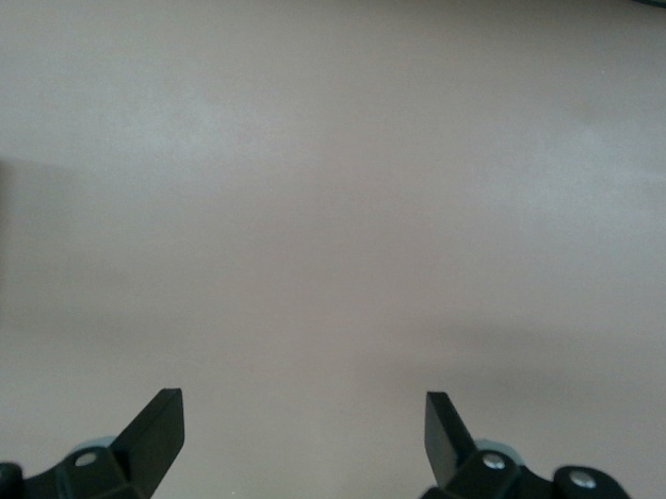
Please estimate how far the surface at (606, 170) lies from the surface at (270, 395). (in m) Use a full sentence.
As the crow flies, the surface at (606, 170) to the surface at (270, 395) is 0.577 m.
Could you estimate how far the surface at (606, 170) is from the camera (m)? Use a full sentence.
From the look of it, the surface at (606, 170) is 0.566 m from the camera.
What's the depth of the surface at (639, 344) in this frame (m)? Use a full sentence.
Measured from the camera, the surface at (639, 344) is 0.587 m away.
Work out how far the surface at (50, 393) is from the camera's viewpoint. (in m) Use a full sentence.
From the viewpoint of this photo, the surface at (50, 393) is 0.618 m away.
distance from camera to the surface at (269, 431) (m)? Use a full sentence.
Seen from the camera, the surface at (269, 431) lies at a depth of 0.614 m.
For this image, determine the depth of the surface at (292, 321). (in m) Use a full sentence.
From the look of it, the surface at (292, 321) is 0.598 m from the camera.
The surface at (270, 395) is how far from the camera (m)? Use a full sentence.
From the lens, the surface at (270, 395) is about 0.609 m away.
